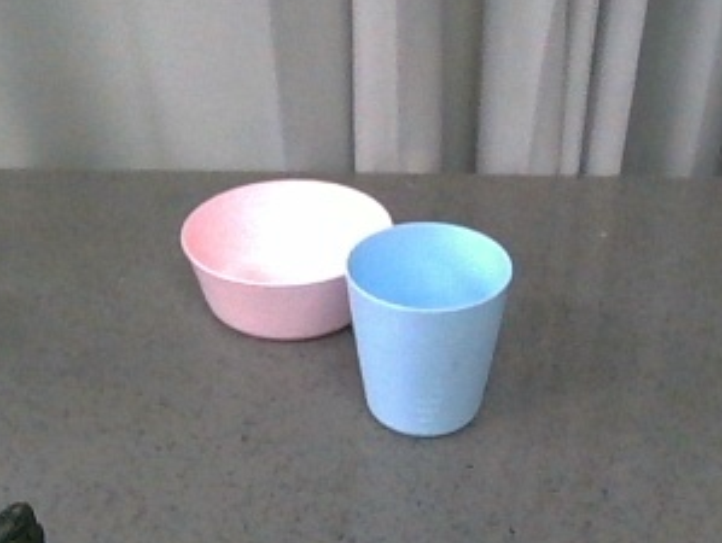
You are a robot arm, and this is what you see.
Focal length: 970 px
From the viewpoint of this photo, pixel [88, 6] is 68.4 cm away.
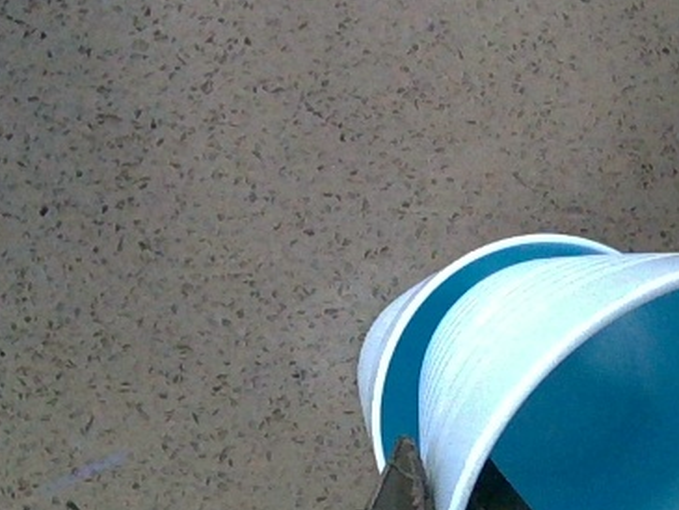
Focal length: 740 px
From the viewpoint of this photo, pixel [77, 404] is 21.8 cm away.
